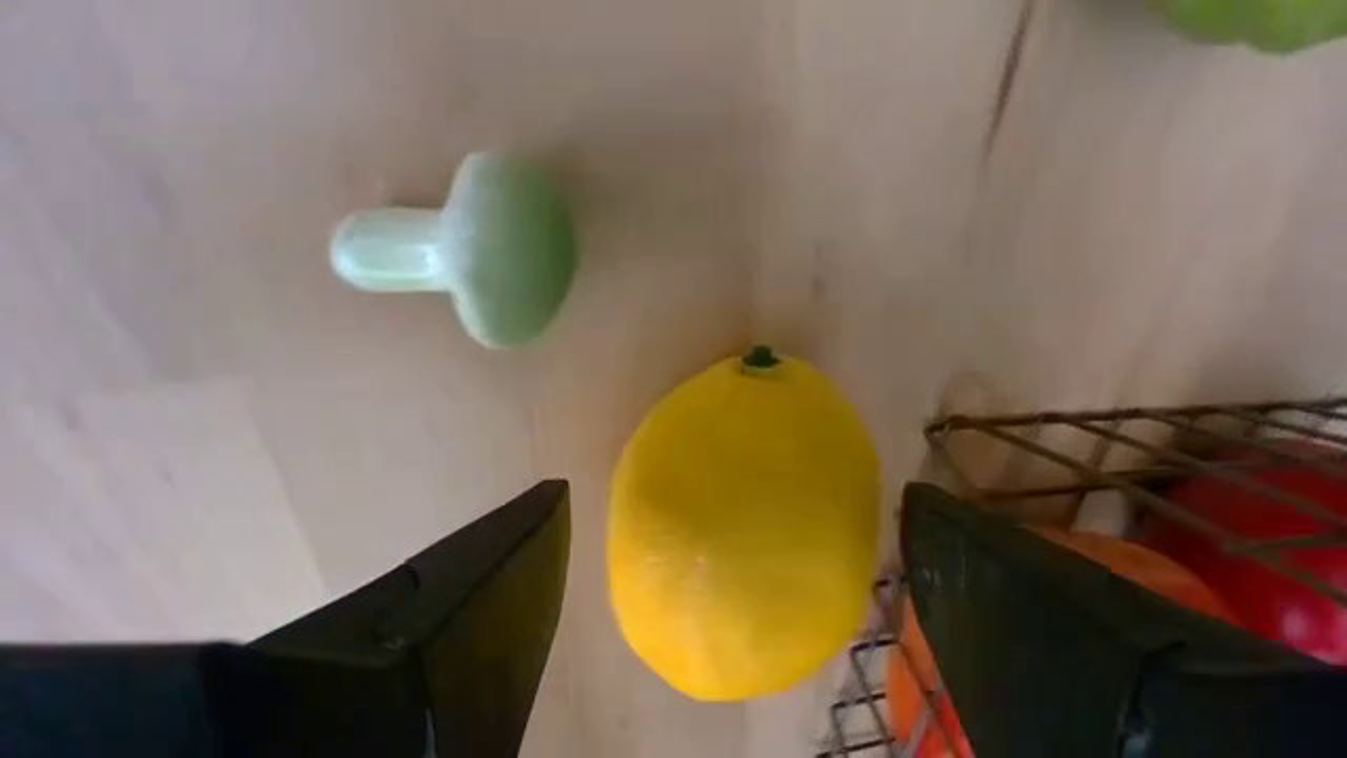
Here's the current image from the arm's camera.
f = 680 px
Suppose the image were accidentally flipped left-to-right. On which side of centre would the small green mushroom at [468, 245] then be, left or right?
right
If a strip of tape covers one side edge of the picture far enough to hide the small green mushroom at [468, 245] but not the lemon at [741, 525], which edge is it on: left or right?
left
